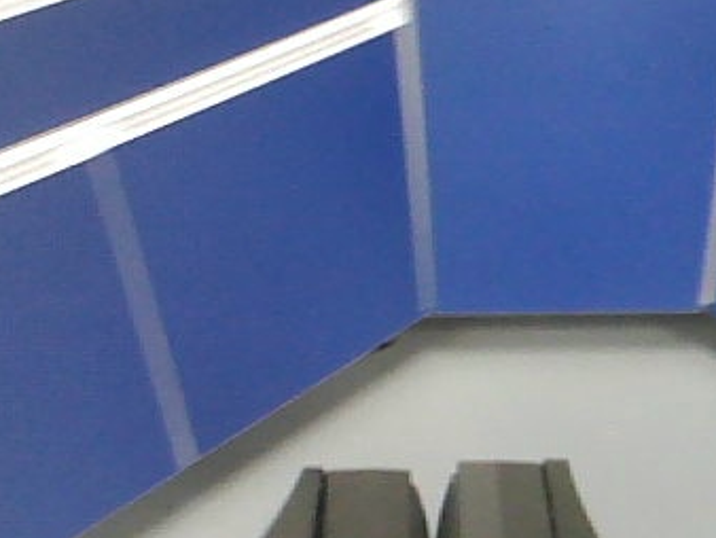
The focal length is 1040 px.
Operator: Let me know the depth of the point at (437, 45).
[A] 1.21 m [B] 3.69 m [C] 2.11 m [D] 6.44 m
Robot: A
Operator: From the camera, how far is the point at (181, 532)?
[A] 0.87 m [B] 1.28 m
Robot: B
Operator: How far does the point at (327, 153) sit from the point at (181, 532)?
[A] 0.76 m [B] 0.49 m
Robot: B
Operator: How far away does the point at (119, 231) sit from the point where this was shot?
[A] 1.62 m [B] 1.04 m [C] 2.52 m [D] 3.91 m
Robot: B
